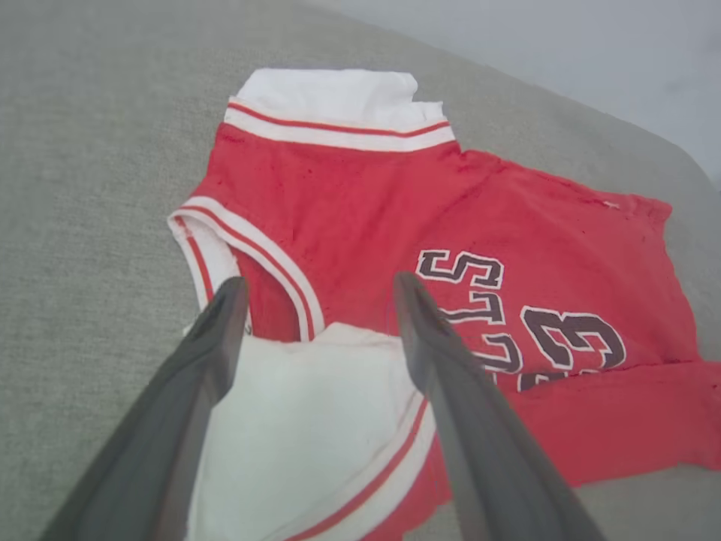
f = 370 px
Work out how far point x=209, y=237 is from the camera's viewpoint. (Unit: inches) Answer in JSON.
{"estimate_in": 7.8}
Find the distance between point x=632, y=378 and the camera. (Unit: inches) Answer in JSON.
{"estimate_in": 10.9}
Does point x=357, y=121 sit beyond the 4.5 inches mark from the camera? Answer in JSON.
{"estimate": true}
How long would a straight line from point x=463, y=373 to point x=214, y=133 be (inches)? Answer in JSON.
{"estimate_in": 8.8}
Point x=43, y=355: less than 4.3 inches from camera? Answer in JSON.
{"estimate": false}
distance point x=43, y=355 and point x=209, y=237
(Unit: inches) Answer in JSON.
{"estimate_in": 3.6}
